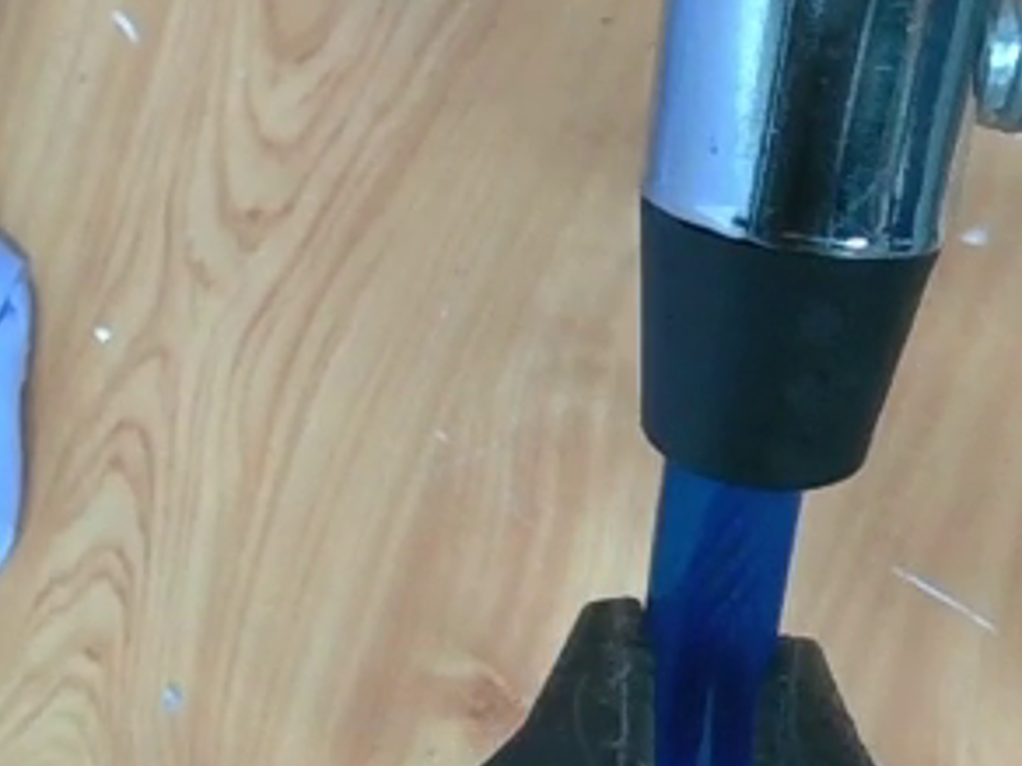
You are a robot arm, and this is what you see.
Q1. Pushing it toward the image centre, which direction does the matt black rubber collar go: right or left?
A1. Left

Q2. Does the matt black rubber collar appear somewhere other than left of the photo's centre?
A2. Yes

